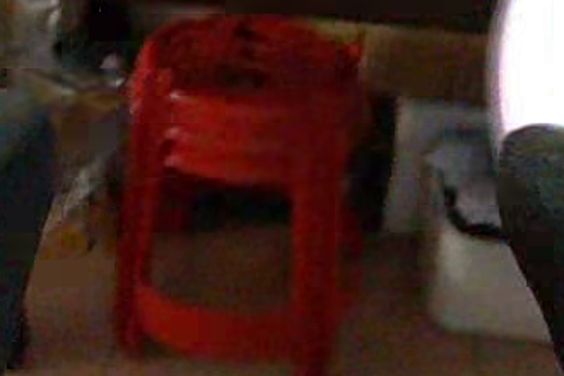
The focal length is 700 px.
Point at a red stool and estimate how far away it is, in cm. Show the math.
Location: (243, 164)
Edges: (123, 190), (348, 207)
Apparent span = √((348 − 123)² + (207 − 190)²) = 226 px
Real span ≈ 30.0 cm
Depth = focal length × real span ÷ apparent span = 700 × 30.0 ÷ 226 = 92.9 cm
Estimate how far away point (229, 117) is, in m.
0.854
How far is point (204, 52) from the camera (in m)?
0.976
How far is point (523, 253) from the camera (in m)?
0.093
